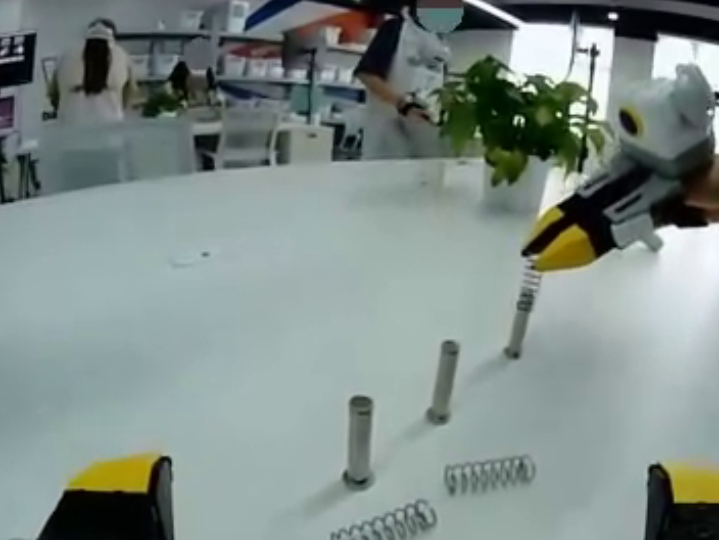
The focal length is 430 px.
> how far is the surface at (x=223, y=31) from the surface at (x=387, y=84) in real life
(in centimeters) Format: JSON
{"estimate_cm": 398.8}
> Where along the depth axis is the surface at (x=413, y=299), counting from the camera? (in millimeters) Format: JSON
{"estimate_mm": 447}
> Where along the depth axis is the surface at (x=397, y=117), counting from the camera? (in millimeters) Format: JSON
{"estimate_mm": 1595}
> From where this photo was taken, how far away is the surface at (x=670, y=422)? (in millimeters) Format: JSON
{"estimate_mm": 251}
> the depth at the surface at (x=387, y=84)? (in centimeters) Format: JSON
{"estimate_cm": 156.6}
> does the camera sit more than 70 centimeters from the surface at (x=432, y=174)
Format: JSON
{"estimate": true}
